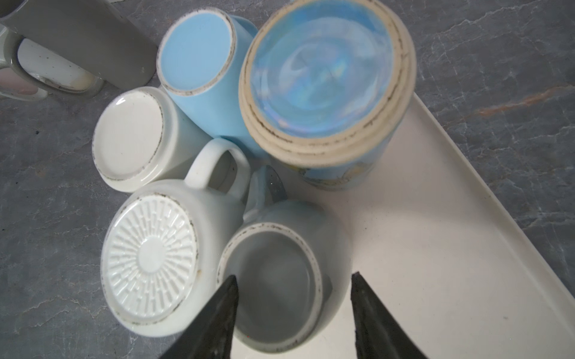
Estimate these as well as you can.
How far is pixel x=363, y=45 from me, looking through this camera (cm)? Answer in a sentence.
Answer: Its depth is about 8.4 cm.
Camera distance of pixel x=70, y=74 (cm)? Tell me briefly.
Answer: 26.1 cm or so.
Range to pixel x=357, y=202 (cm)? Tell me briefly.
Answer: Approximately 18.2 cm.
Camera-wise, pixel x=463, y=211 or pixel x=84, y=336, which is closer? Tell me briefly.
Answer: Pixel x=463, y=211, by the look of it.
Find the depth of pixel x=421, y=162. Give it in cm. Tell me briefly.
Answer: Roughly 17.4 cm from the viewpoint.
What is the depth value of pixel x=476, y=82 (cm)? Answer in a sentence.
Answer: Pixel x=476, y=82 sits about 17.5 cm away.
